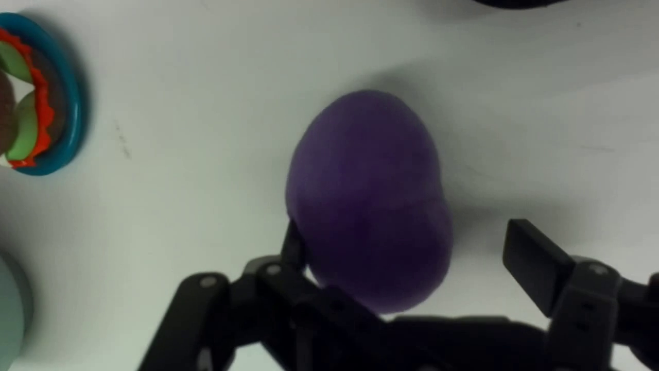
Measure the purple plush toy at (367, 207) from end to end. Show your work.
Real size ≈ 8.5 cm
Edges: (344, 95), (389, 312)
Size in pixels = √((389 − 344)² + (312 − 95)²) = 222 px
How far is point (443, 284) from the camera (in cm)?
18.1
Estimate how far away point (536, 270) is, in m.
0.136
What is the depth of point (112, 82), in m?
0.219
